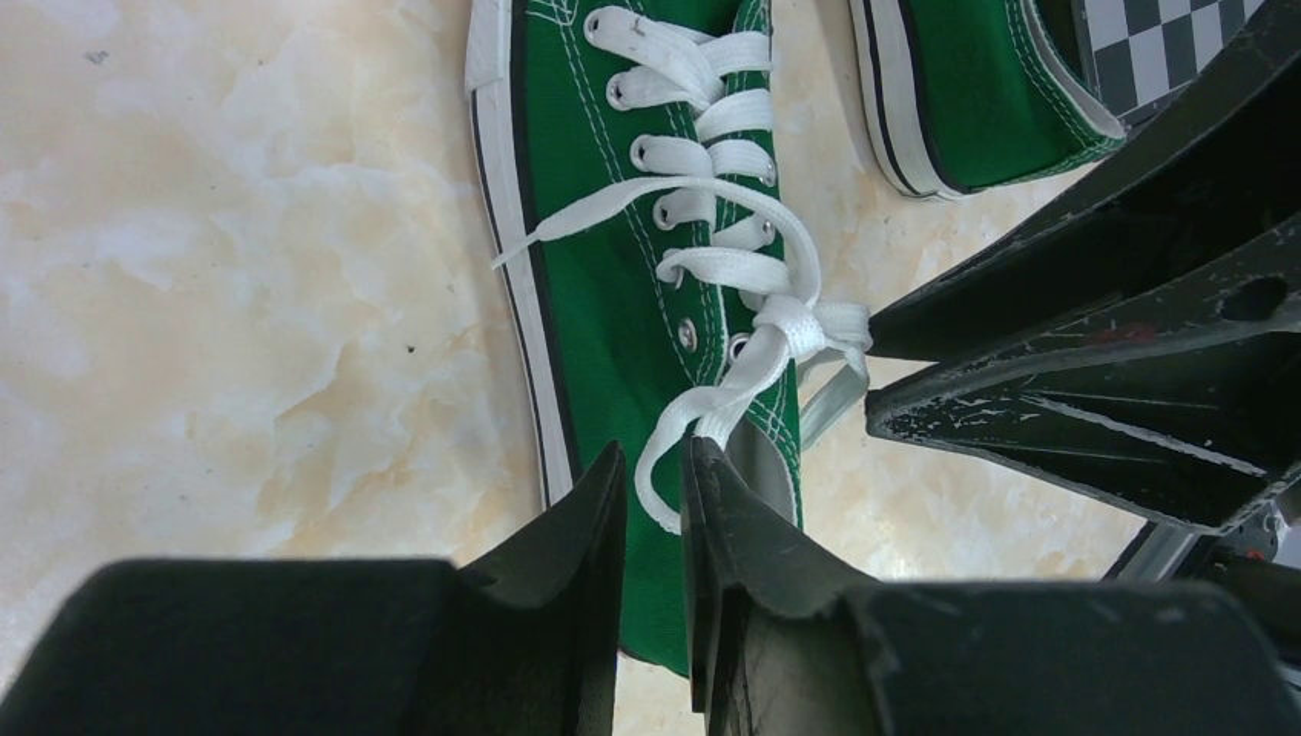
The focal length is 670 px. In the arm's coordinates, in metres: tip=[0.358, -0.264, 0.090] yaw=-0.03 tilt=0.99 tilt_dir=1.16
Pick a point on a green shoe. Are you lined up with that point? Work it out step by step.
Green shoe: pixel (671, 313)
Where the gripper would land if lowered straight down: (583, 438)
Gap right in the picture ≈ 0.011 m
Gap up in the picture ≈ 0.033 m
Picture right, in the arm's axes = (cos(yaw), sin(yaw)) = (cos(-0.03), sin(-0.03)) = (1.000, -0.030)
Picture up, in the arm's axes = (-sin(yaw), cos(yaw)) = (0.030, 1.000)
Move = gap right · picture right + gap up · picture up = 0.011 · (1.000, -0.030) + 0.033 · (0.030, 1.000) = (0.012, 0.033) m
Target = tip + move = (0.358, -0.264) + (0.012, 0.033) = (0.370, -0.231) m
Distance to move = √(0.012² + 0.033²) = 0.035 m
Lined up (within 0.02 m)? 0.035 ≥ 0.02, so no
